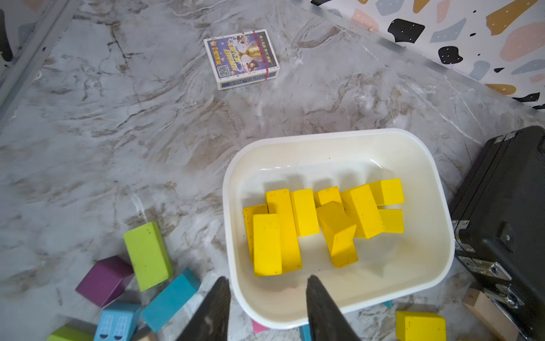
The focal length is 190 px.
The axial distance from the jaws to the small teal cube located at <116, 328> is 4 centimetres.
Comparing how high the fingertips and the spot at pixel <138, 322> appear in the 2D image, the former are higher.
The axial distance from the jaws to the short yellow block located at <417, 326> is 7 centimetres.
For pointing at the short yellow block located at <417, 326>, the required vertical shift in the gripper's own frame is down.
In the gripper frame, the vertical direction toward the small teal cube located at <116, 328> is down.
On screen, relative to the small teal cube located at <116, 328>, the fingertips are higher.
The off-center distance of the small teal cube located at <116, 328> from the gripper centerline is 15 centimetres left.
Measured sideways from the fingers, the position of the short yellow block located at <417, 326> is 18 centimetres right.
